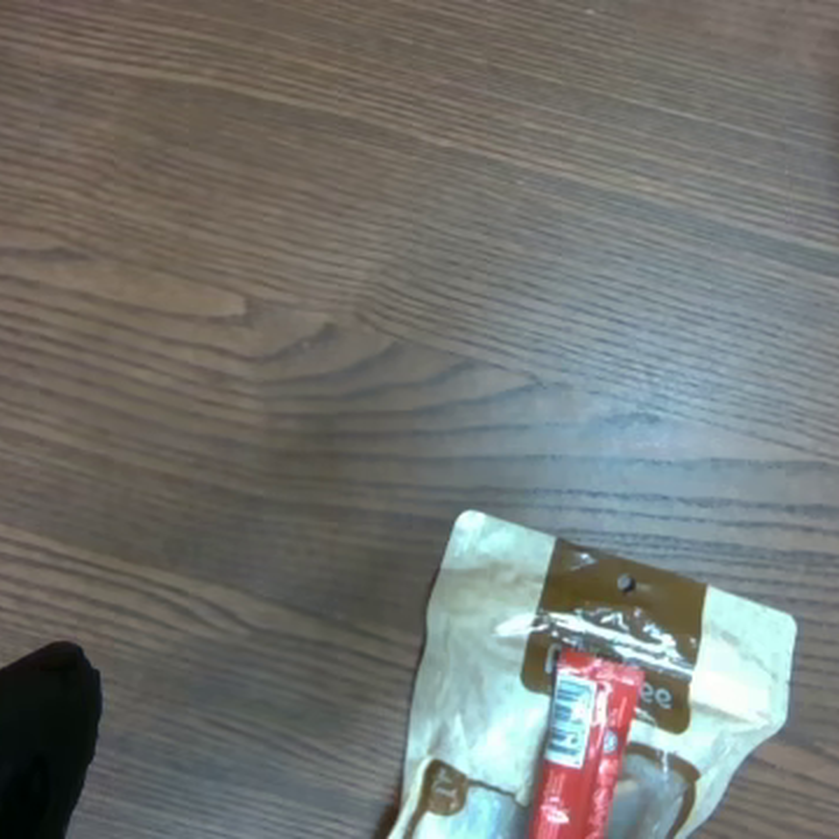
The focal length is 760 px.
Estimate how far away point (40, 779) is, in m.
0.083
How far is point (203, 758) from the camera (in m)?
0.322
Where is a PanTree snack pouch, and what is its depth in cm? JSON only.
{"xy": [537, 597], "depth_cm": 32.4}
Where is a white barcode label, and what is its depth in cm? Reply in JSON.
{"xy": [572, 707], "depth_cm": 30.3}
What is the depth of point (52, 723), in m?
0.083
